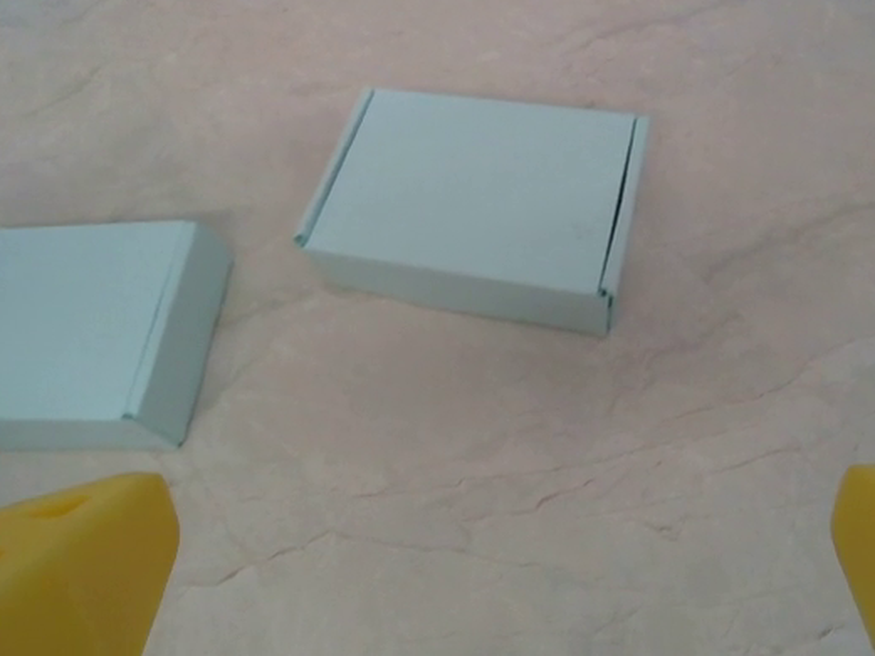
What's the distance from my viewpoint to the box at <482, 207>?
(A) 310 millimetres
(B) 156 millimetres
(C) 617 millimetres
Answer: (A) 310 millimetres
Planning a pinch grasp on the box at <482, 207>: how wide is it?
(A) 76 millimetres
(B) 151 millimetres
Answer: (B) 151 millimetres
